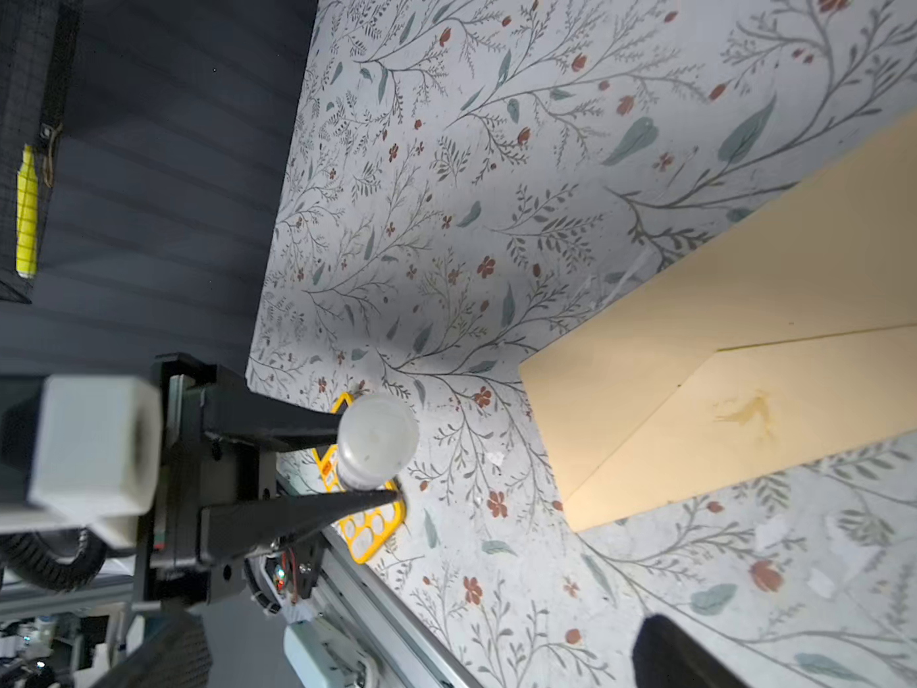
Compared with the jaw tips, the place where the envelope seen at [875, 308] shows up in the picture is higher.
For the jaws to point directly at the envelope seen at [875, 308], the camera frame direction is up.
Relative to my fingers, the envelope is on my right.
